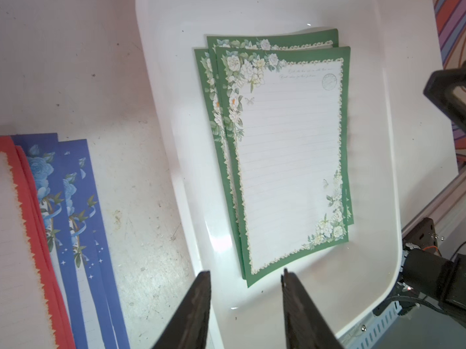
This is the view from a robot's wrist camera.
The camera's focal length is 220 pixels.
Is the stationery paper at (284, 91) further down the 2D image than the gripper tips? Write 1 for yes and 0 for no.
0
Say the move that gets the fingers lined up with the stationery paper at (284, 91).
1.9 in right, 1.5 in up
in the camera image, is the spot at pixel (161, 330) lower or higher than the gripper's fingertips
lower
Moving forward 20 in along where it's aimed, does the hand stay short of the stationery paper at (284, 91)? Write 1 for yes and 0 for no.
0
